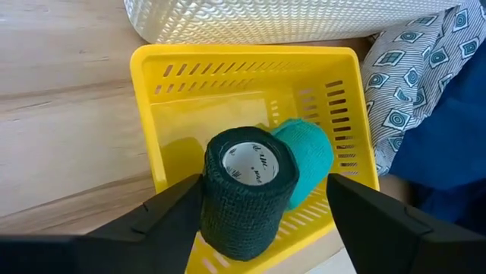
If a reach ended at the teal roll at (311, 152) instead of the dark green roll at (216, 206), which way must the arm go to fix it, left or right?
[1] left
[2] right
[1]

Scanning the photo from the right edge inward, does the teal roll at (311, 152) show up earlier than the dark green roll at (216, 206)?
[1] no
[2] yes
[2]

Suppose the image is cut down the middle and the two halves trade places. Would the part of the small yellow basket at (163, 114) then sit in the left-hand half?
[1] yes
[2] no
[2]

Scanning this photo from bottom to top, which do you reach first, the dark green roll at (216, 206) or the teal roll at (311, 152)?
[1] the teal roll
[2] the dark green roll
[2]

